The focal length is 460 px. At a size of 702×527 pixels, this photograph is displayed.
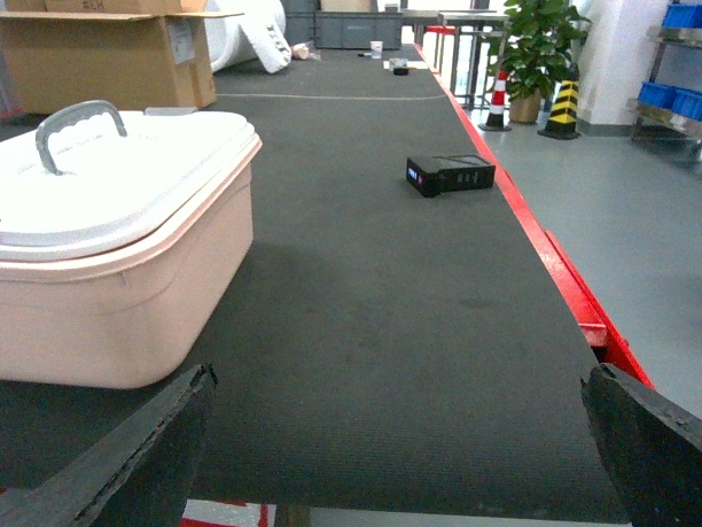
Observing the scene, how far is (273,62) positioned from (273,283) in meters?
1.67

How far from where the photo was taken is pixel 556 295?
513 millimetres

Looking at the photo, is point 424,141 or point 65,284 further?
point 424,141

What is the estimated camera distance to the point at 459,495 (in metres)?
0.34

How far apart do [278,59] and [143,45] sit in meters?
0.90

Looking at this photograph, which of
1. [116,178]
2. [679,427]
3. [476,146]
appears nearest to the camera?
[679,427]

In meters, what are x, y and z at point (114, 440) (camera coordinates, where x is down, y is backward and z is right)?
(0.030, -0.077, -0.040)

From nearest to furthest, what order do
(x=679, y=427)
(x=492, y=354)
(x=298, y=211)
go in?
(x=679, y=427), (x=492, y=354), (x=298, y=211)

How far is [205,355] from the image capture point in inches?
16.82

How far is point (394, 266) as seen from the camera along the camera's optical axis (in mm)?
569

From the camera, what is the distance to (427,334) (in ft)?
1.49

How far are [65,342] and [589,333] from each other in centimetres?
47.3

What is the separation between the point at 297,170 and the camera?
0.89 meters

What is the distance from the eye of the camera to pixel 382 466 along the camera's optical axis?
34.5 centimetres

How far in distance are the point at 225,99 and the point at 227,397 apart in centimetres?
130.4

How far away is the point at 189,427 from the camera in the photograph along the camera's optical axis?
0.09 metres

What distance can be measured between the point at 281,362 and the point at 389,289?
16.2cm

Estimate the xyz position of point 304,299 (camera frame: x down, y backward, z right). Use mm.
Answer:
(40, -508, -51)

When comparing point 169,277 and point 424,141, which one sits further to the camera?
point 424,141

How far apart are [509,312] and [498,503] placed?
20.2cm

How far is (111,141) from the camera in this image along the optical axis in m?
0.46

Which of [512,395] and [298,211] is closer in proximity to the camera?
[512,395]

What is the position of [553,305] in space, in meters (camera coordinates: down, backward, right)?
(0.047, -0.497, 0.221)
